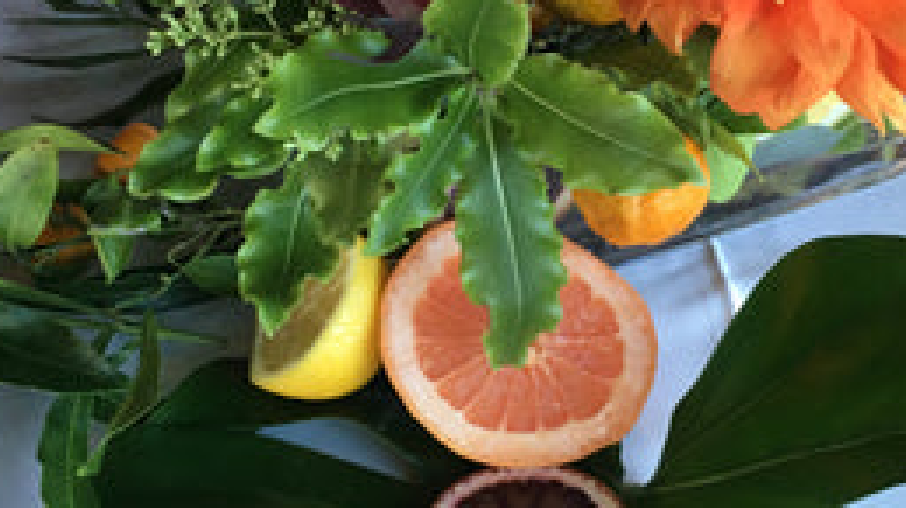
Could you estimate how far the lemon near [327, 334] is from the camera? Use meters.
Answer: The depth is 0.791 meters.
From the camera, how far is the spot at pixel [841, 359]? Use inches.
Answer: Roughly 31.4 inches.
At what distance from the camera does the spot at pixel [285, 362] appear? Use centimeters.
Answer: That's 79.4 centimeters.
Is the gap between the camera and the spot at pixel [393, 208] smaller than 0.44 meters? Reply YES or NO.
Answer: NO.
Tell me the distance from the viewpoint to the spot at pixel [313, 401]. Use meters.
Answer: Close to 0.812 meters.
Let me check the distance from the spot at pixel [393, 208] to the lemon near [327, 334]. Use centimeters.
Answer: 9.3 centimeters or so.
